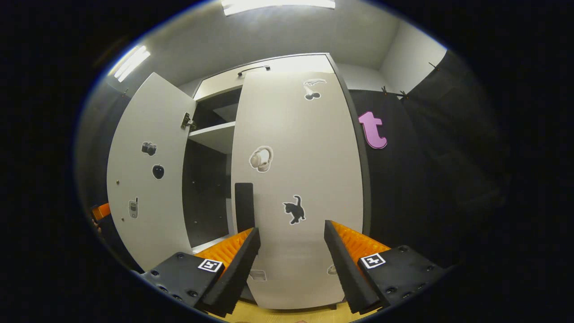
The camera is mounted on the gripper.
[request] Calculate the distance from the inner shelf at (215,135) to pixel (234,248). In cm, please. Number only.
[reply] 40.2
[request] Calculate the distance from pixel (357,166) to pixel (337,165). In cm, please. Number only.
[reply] 3.7
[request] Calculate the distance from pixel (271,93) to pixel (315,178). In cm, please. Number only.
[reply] 24.1
